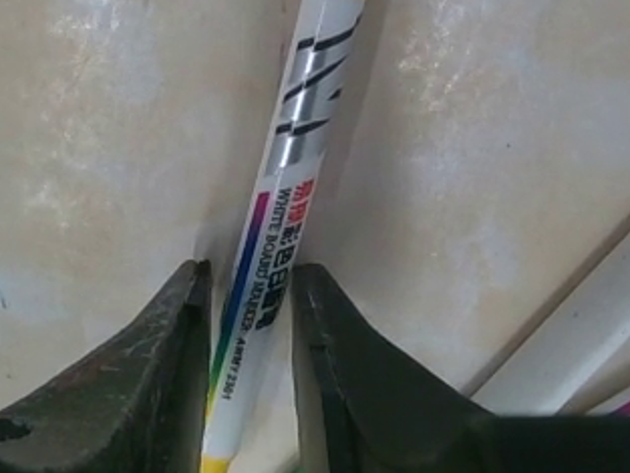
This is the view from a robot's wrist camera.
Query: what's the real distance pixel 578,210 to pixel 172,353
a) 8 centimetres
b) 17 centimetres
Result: a
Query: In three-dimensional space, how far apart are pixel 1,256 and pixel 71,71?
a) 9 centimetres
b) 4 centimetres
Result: b
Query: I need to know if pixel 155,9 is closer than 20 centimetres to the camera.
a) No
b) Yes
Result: b
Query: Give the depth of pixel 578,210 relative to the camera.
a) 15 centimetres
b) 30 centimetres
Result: a
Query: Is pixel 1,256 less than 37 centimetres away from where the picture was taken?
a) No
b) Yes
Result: b
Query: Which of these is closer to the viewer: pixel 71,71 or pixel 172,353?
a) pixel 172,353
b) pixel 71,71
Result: a
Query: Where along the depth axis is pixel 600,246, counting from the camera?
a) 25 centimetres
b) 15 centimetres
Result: b
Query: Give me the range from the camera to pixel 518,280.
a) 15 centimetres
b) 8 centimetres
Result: a
